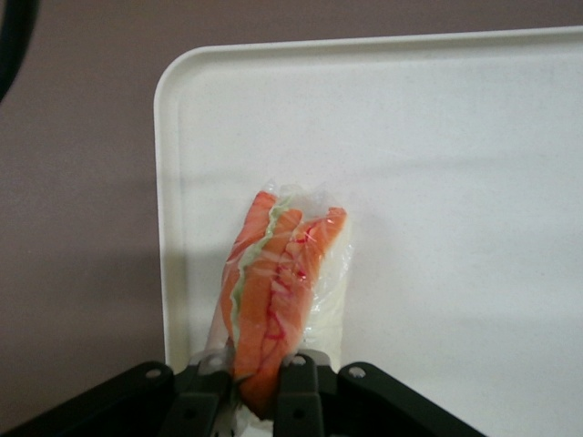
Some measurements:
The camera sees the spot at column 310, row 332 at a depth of 16.3 cm.
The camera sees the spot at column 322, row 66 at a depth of 21.0 cm.
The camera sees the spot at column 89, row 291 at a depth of 22.8 cm.
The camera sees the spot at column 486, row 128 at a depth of 20.5 cm.
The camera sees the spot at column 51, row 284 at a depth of 23.0 cm.
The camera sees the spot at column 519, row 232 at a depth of 20.7 cm.
